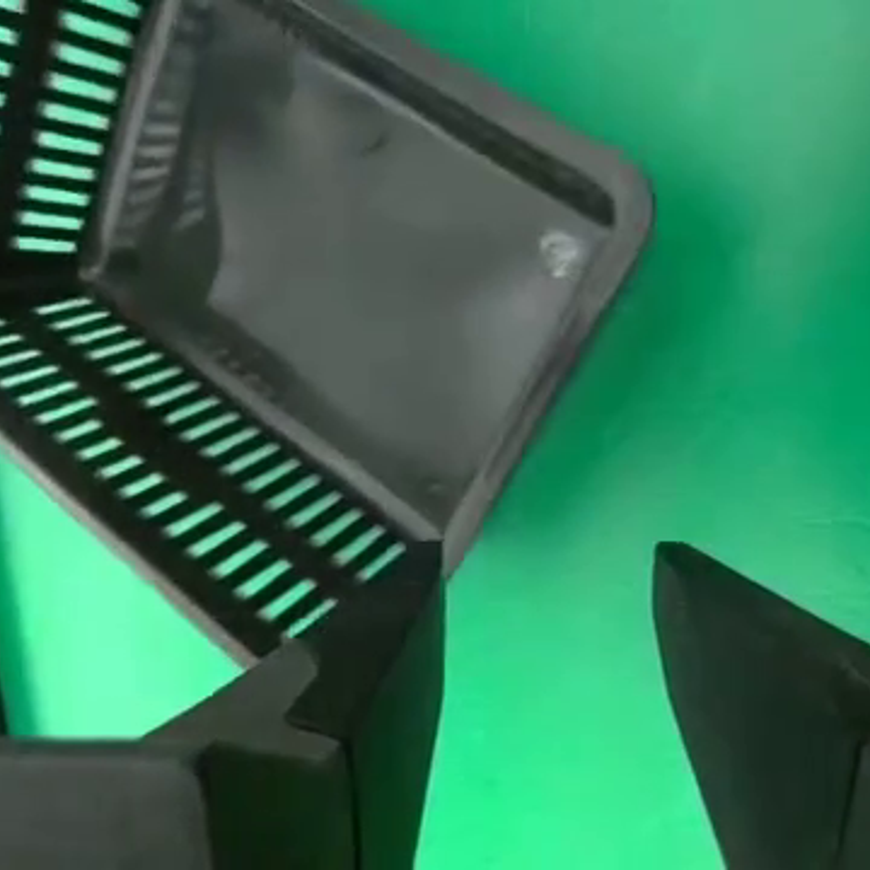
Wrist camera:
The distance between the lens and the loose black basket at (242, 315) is 194 mm.
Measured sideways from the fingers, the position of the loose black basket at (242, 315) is 72 mm left.
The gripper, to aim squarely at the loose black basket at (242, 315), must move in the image up.
